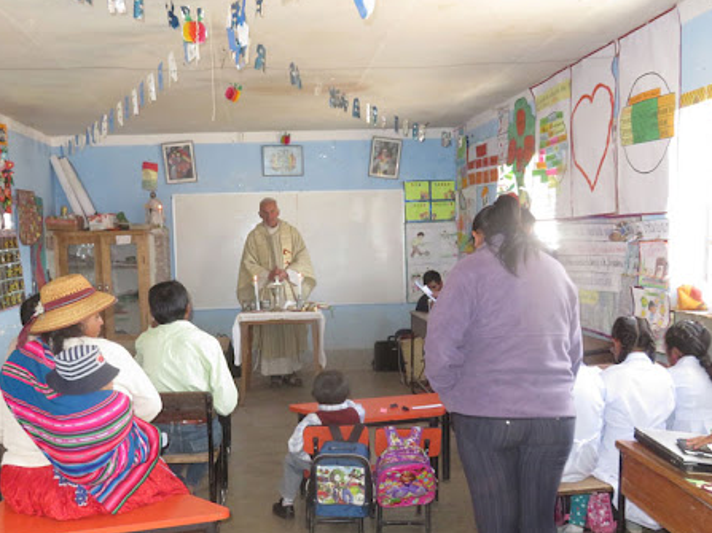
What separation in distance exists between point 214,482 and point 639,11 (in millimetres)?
3229

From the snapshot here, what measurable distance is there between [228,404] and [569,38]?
9.48 ft

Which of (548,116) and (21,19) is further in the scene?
(548,116)

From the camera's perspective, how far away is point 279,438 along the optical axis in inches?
203

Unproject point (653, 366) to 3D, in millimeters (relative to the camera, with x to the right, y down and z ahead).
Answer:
(1274, 431, 3155)

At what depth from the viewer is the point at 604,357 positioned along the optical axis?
454cm

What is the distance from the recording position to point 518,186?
19.8 ft

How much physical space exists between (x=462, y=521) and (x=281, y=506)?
0.92 metres

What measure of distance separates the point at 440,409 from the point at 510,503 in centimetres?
139

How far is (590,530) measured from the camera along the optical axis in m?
3.37

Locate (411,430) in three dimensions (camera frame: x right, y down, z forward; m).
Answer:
(0.26, 0.77, 3.40)

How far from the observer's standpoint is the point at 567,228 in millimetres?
5228

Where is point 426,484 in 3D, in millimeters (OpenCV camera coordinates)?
(323, 1007, 3345)

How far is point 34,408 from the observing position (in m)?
2.13

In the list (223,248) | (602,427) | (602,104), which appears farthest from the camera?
(223,248)

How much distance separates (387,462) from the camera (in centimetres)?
331

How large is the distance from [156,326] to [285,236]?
343cm

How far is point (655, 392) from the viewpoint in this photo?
3085 mm

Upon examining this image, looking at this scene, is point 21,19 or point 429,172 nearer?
point 21,19

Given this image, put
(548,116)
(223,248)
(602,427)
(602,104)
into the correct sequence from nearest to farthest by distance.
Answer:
1. (602,427)
2. (602,104)
3. (548,116)
4. (223,248)

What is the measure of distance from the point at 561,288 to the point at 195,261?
6.10 metres

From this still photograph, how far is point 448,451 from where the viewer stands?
13.9 feet
